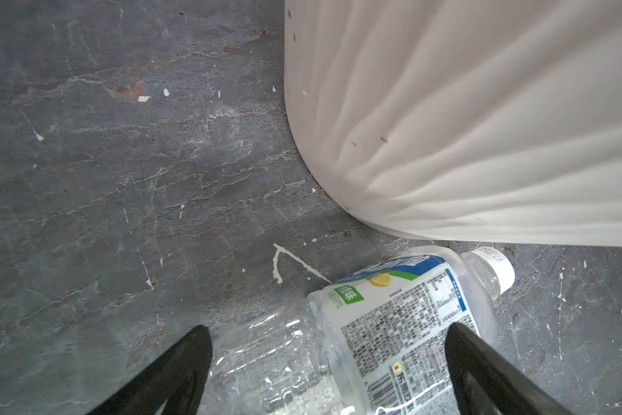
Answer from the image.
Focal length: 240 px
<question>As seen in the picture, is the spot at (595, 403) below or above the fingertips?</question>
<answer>below</answer>
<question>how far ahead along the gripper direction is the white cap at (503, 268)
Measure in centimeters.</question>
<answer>5.9 centimeters</answer>
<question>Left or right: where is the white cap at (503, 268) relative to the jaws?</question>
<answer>right</answer>
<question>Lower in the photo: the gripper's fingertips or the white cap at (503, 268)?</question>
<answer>the gripper's fingertips</answer>
